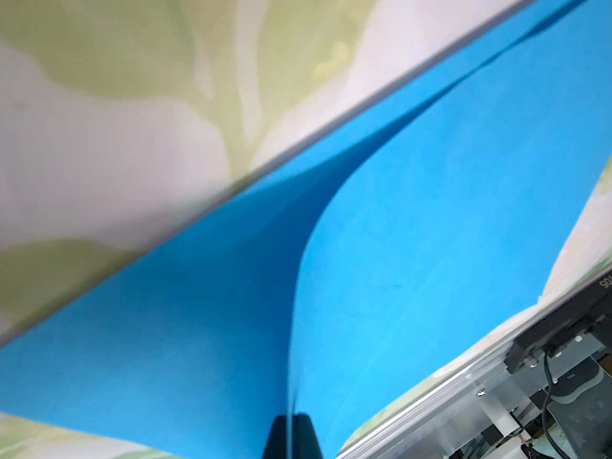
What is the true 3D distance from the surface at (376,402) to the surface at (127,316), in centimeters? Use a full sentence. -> In the real scene, the surface at (376,402) and the surface at (127,316) are separated by 16.4 centimetres, point to point.
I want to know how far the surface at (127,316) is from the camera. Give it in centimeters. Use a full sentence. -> From the viewpoint of this photo, the surface at (127,316) is 7.1 centimetres away.
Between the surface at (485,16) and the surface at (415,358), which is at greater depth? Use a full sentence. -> Between the surface at (485,16) and the surface at (415,358), the object deeper in the scene is the surface at (415,358).
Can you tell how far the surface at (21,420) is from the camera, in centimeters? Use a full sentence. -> The surface at (21,420) is at a depth of 7.6 centimetres.
